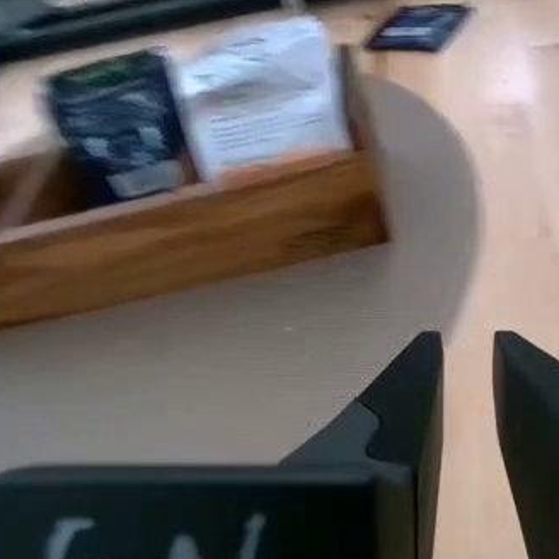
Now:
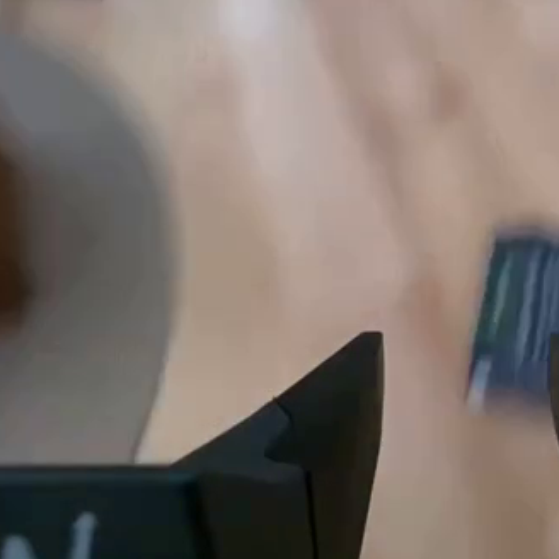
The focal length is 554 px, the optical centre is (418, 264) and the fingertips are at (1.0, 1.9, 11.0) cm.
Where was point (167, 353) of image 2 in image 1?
[467, 286]
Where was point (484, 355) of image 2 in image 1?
out of view
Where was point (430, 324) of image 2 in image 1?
out of view
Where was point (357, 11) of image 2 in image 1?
out of view
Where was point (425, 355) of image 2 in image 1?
out of view
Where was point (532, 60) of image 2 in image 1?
out of view
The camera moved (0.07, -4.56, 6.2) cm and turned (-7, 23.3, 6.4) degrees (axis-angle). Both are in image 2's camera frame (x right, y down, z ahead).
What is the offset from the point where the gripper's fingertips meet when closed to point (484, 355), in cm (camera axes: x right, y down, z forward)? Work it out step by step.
Match in image 1: out of view, so can't triangulate
Depth by eye ≈ 15.9 cm
Right of the camera = (x − centre x) × depth ÷ focal length = (484 − 418) × 15.9 ÷ 554 = 1.9 cm
Down from the camera = (y − centre y) × depth ÷ focal length = (355 − 264) × 15.9 ÷ 554 = 2.6 cm
From the fingertips = (right, down, depth) − fingertips = (1.9, 2.6, 15.9) − (1.0, 1.9, 11.0) = (0.9, 0.7, 4.9) cm
Between the fingers? no
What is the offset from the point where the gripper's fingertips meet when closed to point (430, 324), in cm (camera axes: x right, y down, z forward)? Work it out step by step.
Match in image 1: out of view, so can't triangulate
Depth by eye ≈ 16.7 cm
Right of the camera = (x − centre x) × depth ÷ focal length = (430 − 418) × 16.7 ÷ 554 = 0.4 cm
Down from the camera = (y − centre y) × depth ÷ focal length = (324 − 264) × 16.7 ÷ 554 = 1.8 cm
From the fingertips = (right, down, depth) − fingertips = (0.4, 1.8, 16.7) − (1.0, 1.9, 11.0) = (-0.6, -0.1, 5.7) cm
Between the fingers? no
